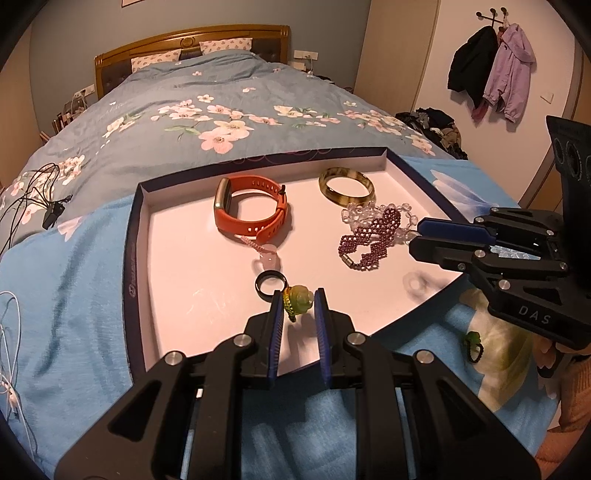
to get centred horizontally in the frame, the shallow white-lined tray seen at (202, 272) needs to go right.
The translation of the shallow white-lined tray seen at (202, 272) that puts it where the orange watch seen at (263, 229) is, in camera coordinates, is 4.5 centimeters to the right, 3.2 centimeters up and 1.1 centimeters forward.
